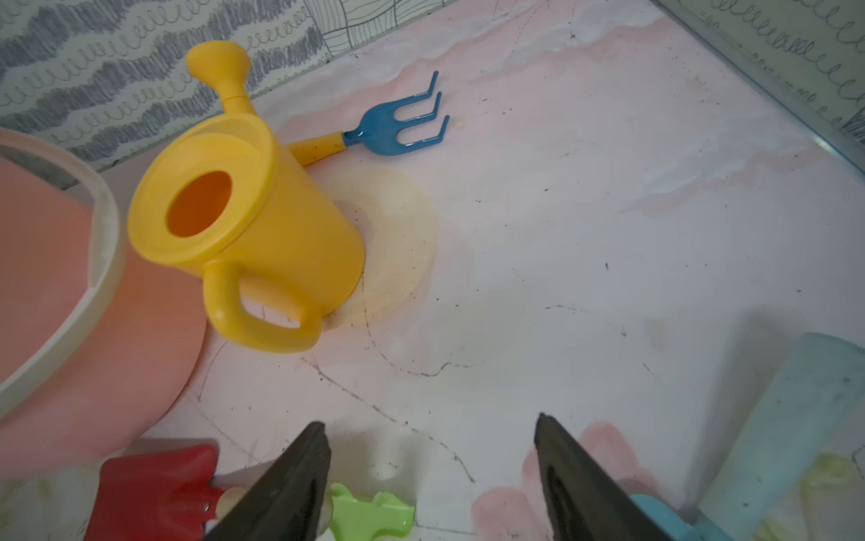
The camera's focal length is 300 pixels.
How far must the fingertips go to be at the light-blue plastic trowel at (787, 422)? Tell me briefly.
7.1 in, roughly.

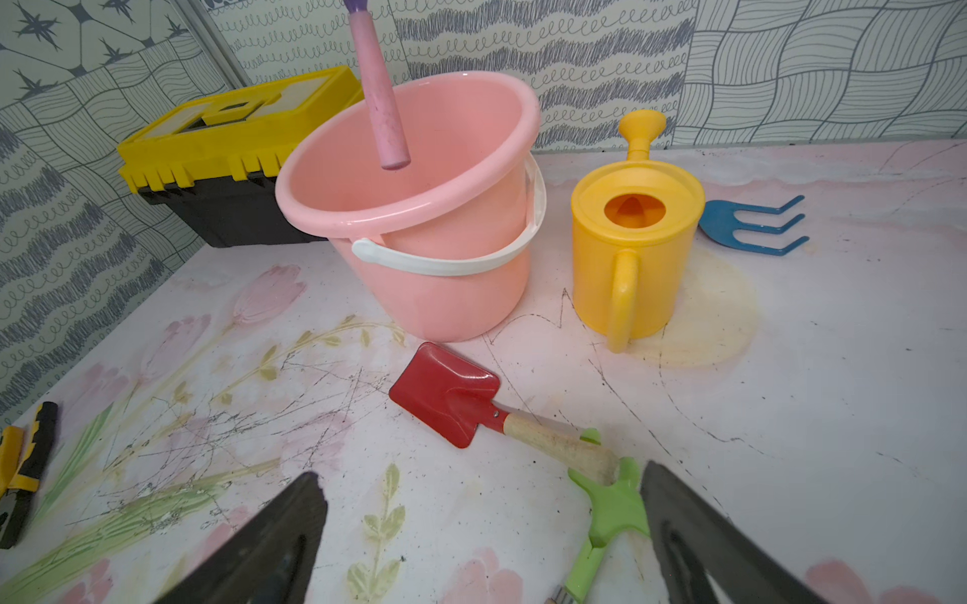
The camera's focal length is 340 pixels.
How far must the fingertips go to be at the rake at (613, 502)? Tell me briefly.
7.6 in, roughly.

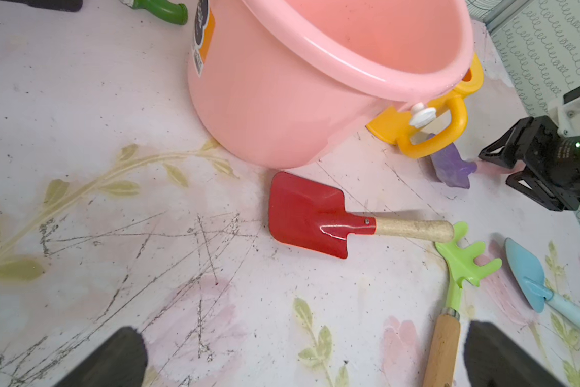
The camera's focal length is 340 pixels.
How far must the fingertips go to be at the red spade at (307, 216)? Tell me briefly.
9.4 in, roughly.

